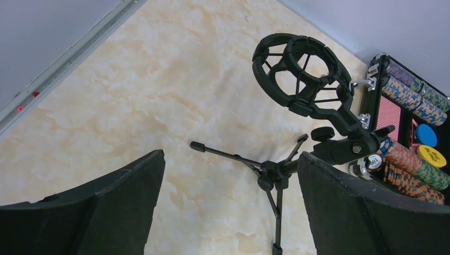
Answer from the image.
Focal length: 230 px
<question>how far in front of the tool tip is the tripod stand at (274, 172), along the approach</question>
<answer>2.4 in</answer>
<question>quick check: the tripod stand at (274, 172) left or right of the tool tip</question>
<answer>right</answer>
